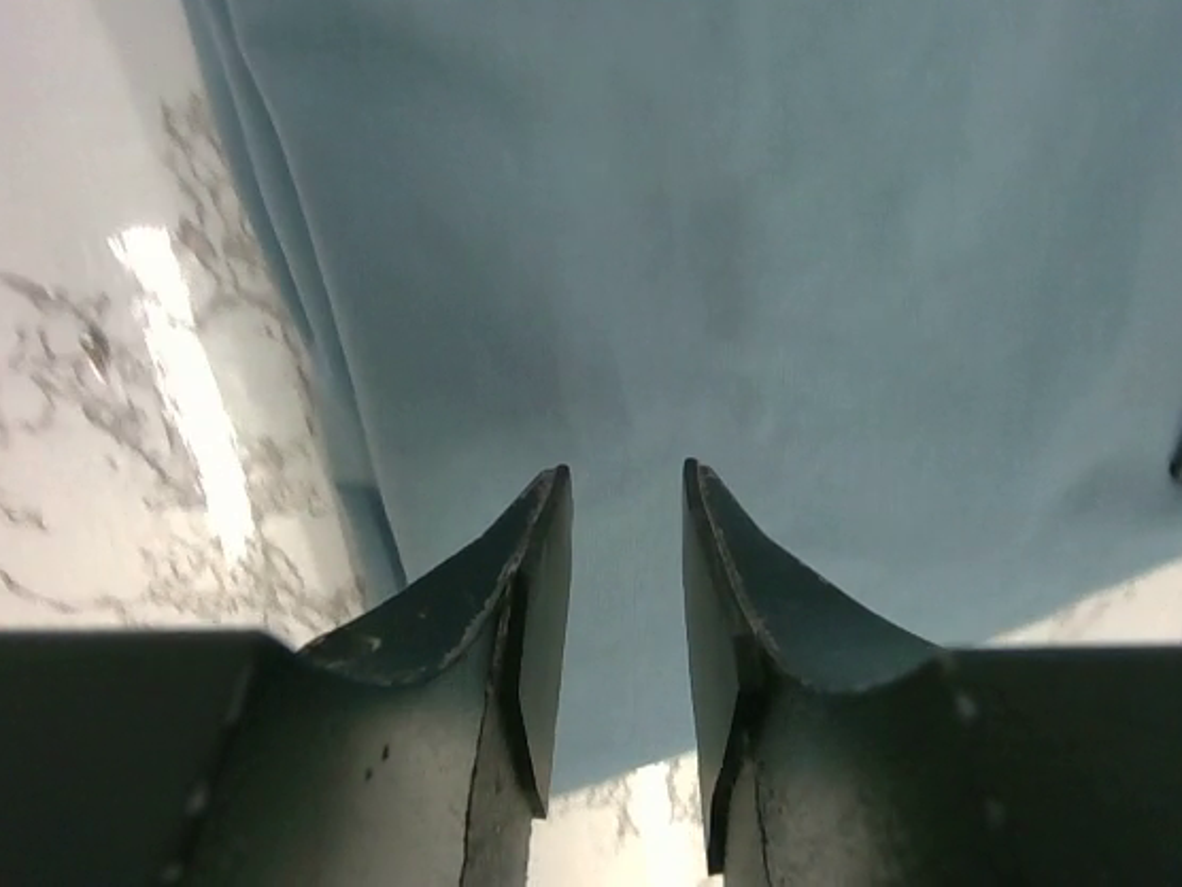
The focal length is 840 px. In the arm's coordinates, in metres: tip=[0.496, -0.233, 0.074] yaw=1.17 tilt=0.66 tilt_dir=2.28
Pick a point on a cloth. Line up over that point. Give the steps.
Cloth: at (749, 186)
Going straight down, the gripper lands at: (554, 397)
Gap right in the picture ≈ 0.047 m
Gap up in the picture ≈ 0.048 m
Picture right, in the arm's axes = (cos(yaw), sin(yaw)) = (cos(1.17), sin(1.17)) = (0.390, 0.921)
Picture up, in the arm's axes = (-sin(yaw), cos(yaw)) = (-0.921, 0.390)
Move = gap right × picture right + gap up × picture up = 0.047 × (0.390, 0.921) + 0.048 × (-0.921, 0.390) = (-0.026, 0.062) m
New position = tip + move = (0.496, -0.233) + (-0.026, 0.062) = (0.470, -0.171) m
Distance to move = √((-0.026)² + 0.062²) = 0.067 m
Already lined up (within 0.02 m)? 0.067 ≥ 0.02, so no
